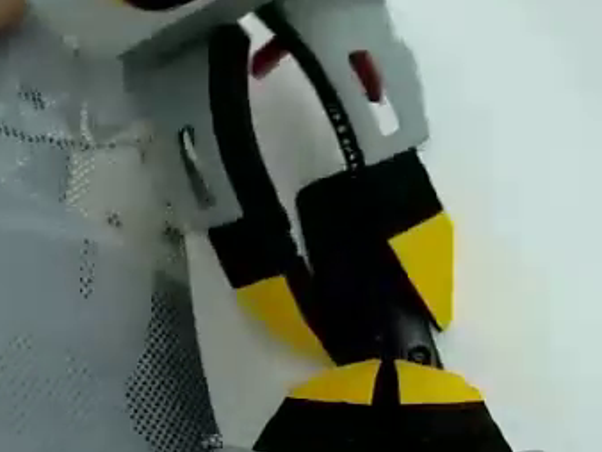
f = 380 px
> depth of the spot at [294, 290]
A: 457 mm
B: 129 mm
C: 69 mm
D: 243 mm
B
> Depth estimate for the spot at [569, 155], please.
A: 285 mm
B: 598 mm
C: 136 mm
C
> which one closer to camera, the spot at [88, 264] or the spot at [494, 372]?
A: the spot at [494, 372]
B: the spot at [88, 264]
A
> Could you estimate how far the spot at [588, 298] is from the camera?
A: 216 mm
B: 116 mm
C: 401 mm
B
> What's the z-distance of the spot at [139, 290] from the camera?
A: 505 mm
B: 235 mm
B
> How far is the spot at [590, 276] from where the picture was taken?
A: 118 mm
B: 69 mm
A
> Please give distance of the spot at [590, 276] from the spot at [588, 298]. A rough figure will do.
9 mm
